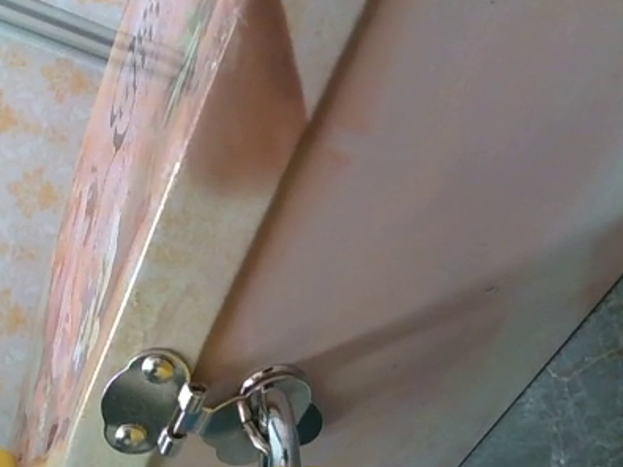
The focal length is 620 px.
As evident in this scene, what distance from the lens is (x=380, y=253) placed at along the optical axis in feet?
0.323

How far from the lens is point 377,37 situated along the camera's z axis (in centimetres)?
7.9

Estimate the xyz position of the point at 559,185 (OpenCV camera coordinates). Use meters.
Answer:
(0.039, -0.008, 0.100)

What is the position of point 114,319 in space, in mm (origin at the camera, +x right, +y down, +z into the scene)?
(-30, 13, 93)

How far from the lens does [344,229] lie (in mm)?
94

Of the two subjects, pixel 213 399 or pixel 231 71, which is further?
pixel 213 399

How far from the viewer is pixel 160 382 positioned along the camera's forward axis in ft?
0.313

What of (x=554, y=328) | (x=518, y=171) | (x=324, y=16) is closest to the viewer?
(x=324, y=16)

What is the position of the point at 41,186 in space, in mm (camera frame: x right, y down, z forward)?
(-304, -52, 688)

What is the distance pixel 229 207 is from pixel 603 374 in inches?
3.02

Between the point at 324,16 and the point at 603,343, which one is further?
the point at 603,343

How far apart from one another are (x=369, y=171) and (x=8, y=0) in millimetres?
726

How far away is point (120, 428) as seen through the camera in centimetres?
9.8

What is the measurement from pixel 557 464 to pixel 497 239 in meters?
0.048

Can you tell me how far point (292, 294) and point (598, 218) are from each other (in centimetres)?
5.4

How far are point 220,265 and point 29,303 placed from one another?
0.645m

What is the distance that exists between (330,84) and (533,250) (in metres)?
0.049

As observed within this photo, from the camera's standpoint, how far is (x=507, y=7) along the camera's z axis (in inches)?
3.20

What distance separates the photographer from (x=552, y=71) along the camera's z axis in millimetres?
88

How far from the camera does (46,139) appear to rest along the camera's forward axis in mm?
700

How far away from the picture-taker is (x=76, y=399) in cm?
10.7

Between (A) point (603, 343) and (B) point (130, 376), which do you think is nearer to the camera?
(B) point (130, 376)

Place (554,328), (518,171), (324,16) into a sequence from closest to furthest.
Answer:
(324,16) → (518,171) → (554,328)
